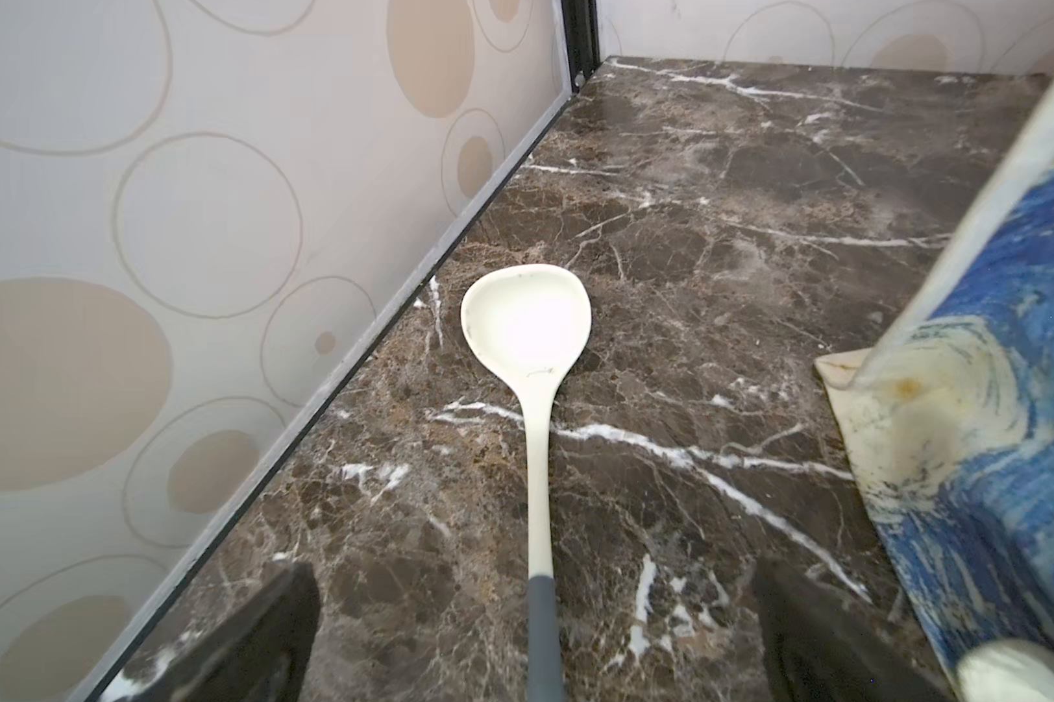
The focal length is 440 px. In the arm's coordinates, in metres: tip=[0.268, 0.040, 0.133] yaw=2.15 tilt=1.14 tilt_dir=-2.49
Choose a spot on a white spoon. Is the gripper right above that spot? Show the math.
White spoon: at (526, 318)
Where the gripper would land: (582, 646)
Error right in the picture ≈ -0.020 m
Error up in the picture ≈ 0.158 m
Picture right, in the arm's axes = (cos(yaw), sin(yaw)) = (cos(2.15), sin(2.15)) = (-0.547, 0.837)
Picture up, in the arm's axes = (-sin(yaw), cos(yaw)) = (-0.837, -0.547)
Move = error right × picture right + error up × picture up = -0.020 × (-0.547, 0.837) + 0.158 × (-0.837, -0.547) = (-0.121, -0.103) m
Target = tip + move = (0.268, 0.040) + (-0.121, -0.103) = (0.147, -0.063) m
Distance to move = √((-0.121)² + (-0.103)²) = 0.159 m
Lined up (within 0.02 m)? 0.159 ≥ 0.02, so no
